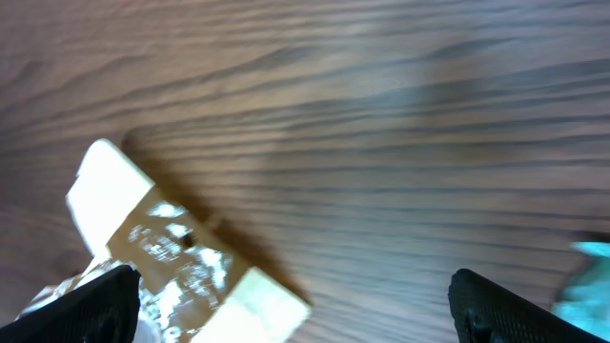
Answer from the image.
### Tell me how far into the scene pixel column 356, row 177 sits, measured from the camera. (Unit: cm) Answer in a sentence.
From the lens, pixel column 356, row 177 is about 14.4 centimeters away.

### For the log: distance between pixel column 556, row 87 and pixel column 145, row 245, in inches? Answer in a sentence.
The actual distance between pixel column 556, row 87 and pixel column 145, row 245 is close to 7.8 inches.

